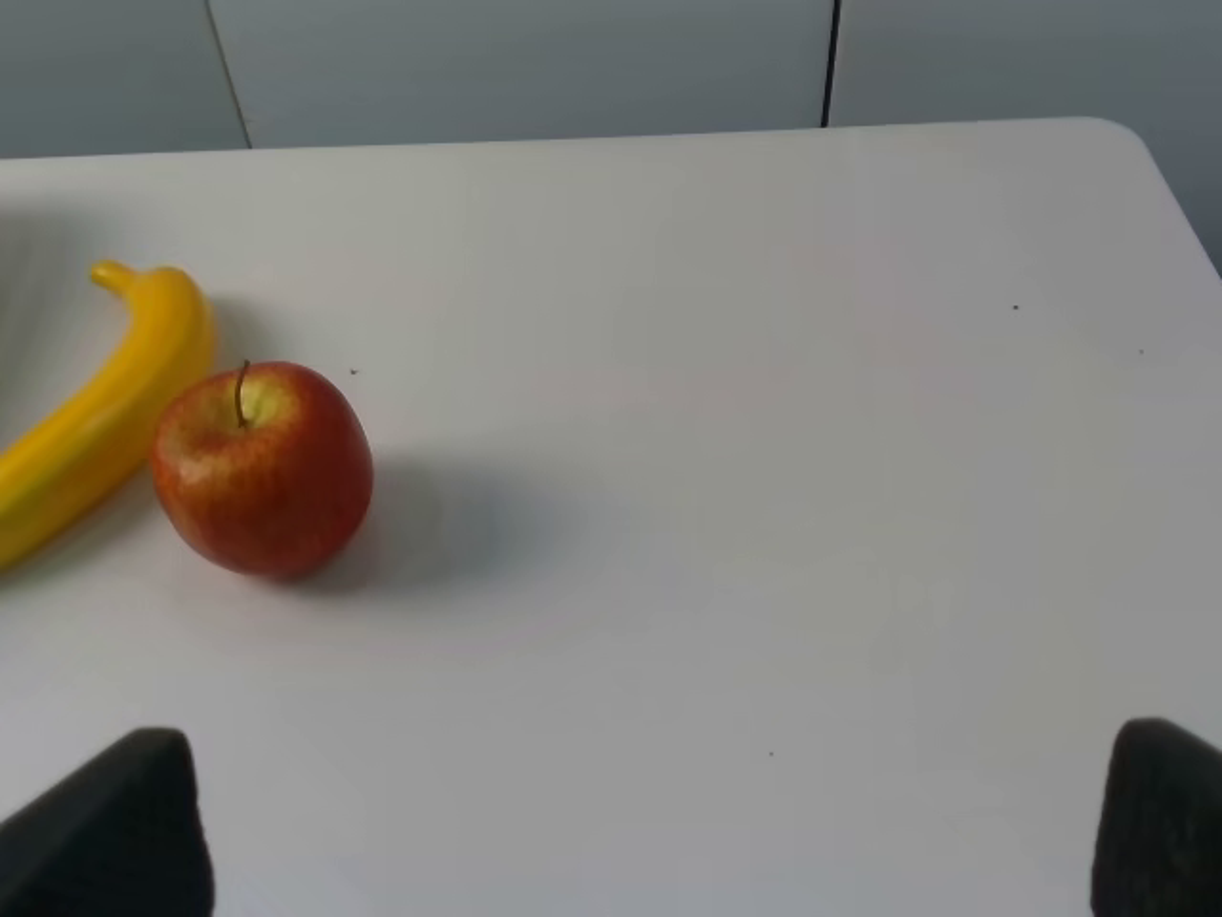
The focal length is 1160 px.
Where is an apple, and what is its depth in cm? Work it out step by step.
Location: (260, 459)
Endpoints: (215, 374), (312, 567)
Apparent size = √((312 - 215)² + (567 - 374)²) = 216 px
Actual size ≈ 8.2 cm
Depth = focal length × actual size / apparent size = 1160 × 8.2 / 216 = 44.0 cm
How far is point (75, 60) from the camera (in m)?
0.759
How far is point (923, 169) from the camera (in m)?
0.631
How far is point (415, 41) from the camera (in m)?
0.740
